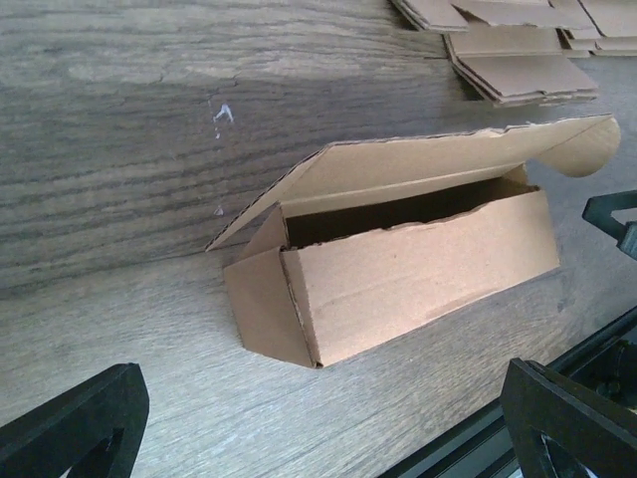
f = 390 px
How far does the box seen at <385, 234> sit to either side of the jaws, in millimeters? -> 28 millimeters right
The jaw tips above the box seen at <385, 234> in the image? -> no
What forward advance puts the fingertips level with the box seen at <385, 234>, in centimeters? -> 8.9 centimeters
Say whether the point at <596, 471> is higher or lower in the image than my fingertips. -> lower
